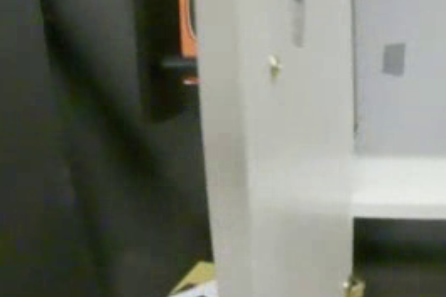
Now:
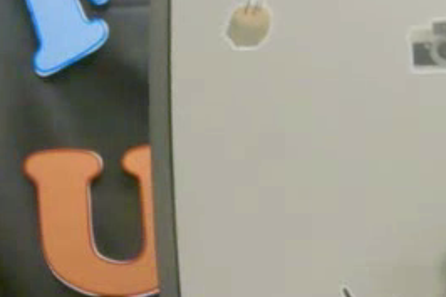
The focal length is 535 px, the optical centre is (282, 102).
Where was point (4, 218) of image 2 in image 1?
[98, 12]
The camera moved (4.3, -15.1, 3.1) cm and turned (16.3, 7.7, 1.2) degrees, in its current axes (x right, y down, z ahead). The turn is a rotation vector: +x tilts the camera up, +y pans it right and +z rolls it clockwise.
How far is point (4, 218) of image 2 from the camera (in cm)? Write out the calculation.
Match in image 1: (98, 12)
Lens distortion: too large to triangulate
Depth by eye ≈ 92.6 cm
